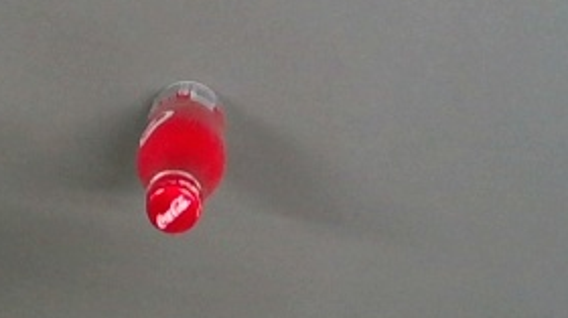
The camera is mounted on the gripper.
**Question:** Can you estimate how wide the cap actually is?
**Answer:** about 27 mm

**Question:** What's the straight distance from the cap at (173,199) over to the small red coke bottle at (181,142)?
**Answer:** about 55 mm

